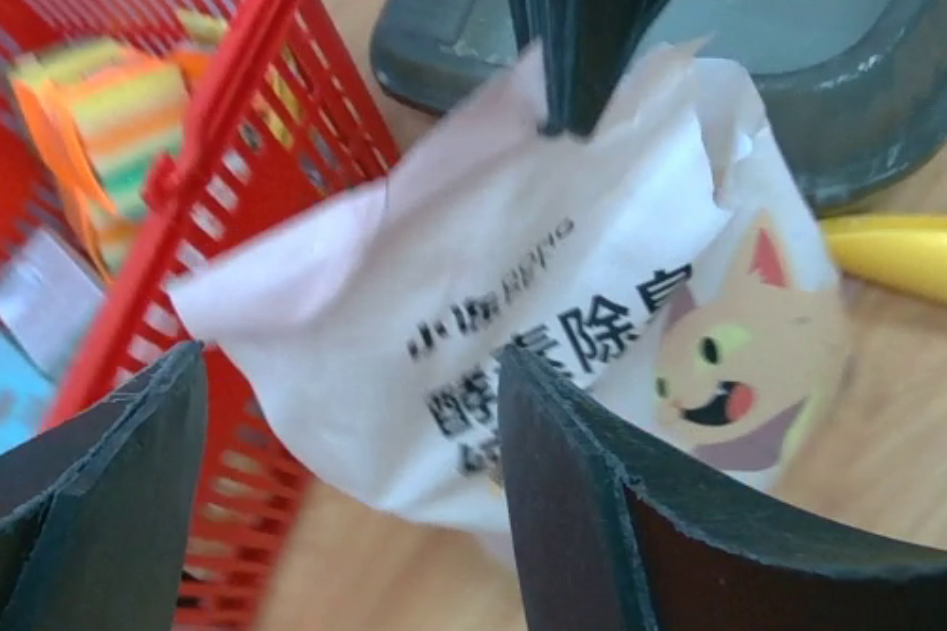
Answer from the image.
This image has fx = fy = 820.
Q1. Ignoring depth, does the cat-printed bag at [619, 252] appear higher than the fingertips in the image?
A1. yes

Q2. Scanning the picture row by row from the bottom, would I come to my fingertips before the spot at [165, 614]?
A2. no

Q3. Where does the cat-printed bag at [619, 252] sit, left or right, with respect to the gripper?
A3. right

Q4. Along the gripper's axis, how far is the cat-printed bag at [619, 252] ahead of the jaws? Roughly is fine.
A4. 7 cm

